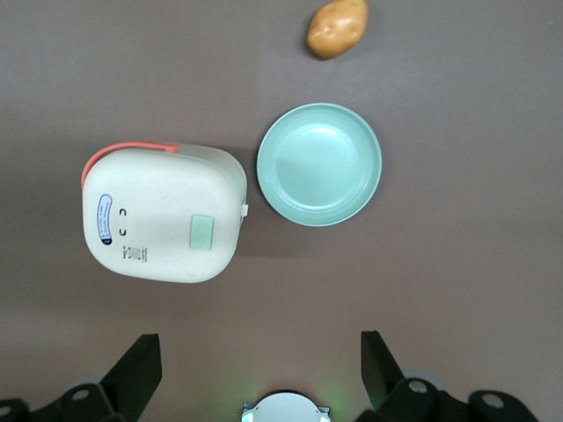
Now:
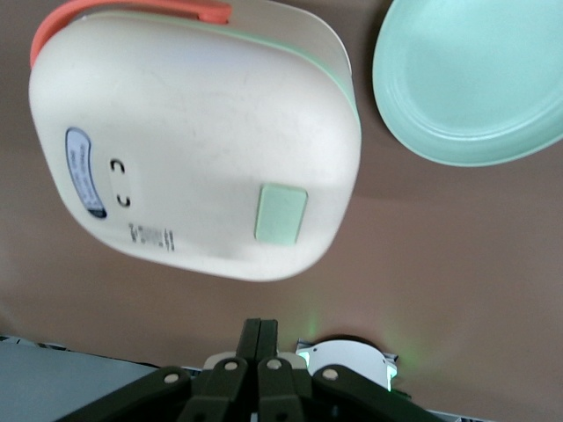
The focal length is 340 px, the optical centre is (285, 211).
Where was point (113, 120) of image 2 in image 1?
[125, 189]
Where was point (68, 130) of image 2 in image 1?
[102, 196]
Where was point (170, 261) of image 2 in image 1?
[143, 271]
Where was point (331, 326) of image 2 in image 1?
[268, 382]
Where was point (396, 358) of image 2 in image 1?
[329, 410]
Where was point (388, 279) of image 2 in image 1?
[302, 324]
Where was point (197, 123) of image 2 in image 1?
[162, 188]
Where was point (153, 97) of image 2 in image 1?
[144, 178]
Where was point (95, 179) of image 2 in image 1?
[109, 220]
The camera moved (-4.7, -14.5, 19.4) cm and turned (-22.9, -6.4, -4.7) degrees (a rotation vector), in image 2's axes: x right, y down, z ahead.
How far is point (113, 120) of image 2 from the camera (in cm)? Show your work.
Match in image 1: (125, 189)
Lens distortion: small
With the camera's turn undone = (125, 189) rotated by (22.9, 6.4, 4.7) degrees = (162, 32)
Parallax in y = 32 − 120 = -88 px
Pixels from centre = 32 − 211 = -179 px
Depth = (focal length × move down − pixels from centre × move ahead) ÷ parallax = (340 × (-14.5) − (-179) × 19.4) ÷ (-88) = (-4930 − (-3472.6)) ÷ (-88) = -1457.4 ÷ (-88) = 16.6 cm
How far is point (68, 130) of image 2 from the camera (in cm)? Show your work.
Match in image 1: (102, 196)
Lens distortion: small
With the camera's turn undone = (102, 196) rotated by (22.9, 6.4, 4.7) degrees = (139, 39)
Parallax in y = 39 − 130 = -91 px
Pixels from centre = 39 − 211 = -172 px
Depth = (focal length × move down − pixels from centre × move ahead) ÷ parallax = (340 × (-14.5) − (-172) × 19.4) ÷ (-91) = (-4930 − (-3336.8)) ÷ (-91) = -1593.2 ÷ (-91) = 17.5 cm
